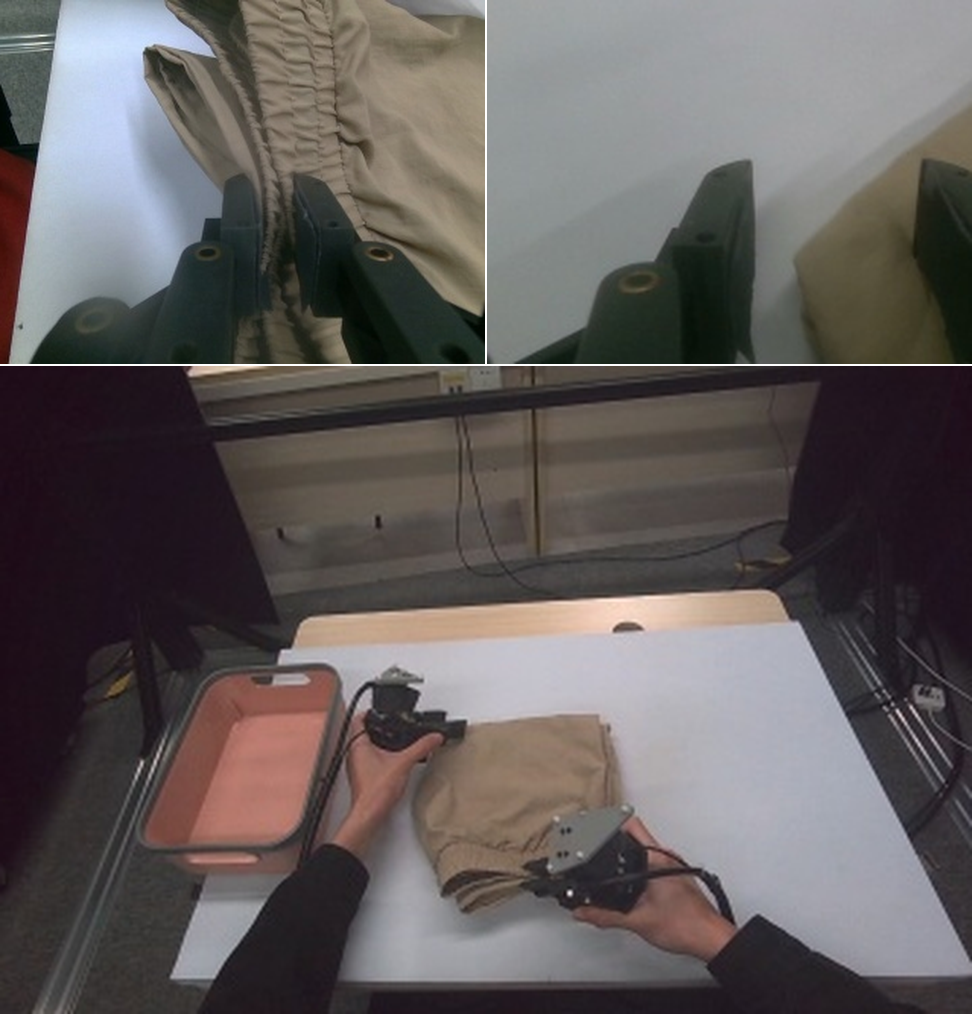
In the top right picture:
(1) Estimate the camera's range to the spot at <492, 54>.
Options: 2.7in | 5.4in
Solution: 5.4in
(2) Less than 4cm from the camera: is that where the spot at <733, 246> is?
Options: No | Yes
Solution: No
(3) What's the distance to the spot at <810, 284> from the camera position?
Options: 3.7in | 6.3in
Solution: 3.7in
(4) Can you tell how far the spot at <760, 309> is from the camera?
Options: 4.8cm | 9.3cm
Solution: 9.3cm
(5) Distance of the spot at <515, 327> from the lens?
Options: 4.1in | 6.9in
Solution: 4.1in
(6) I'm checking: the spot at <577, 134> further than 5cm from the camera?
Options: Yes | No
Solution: Yes
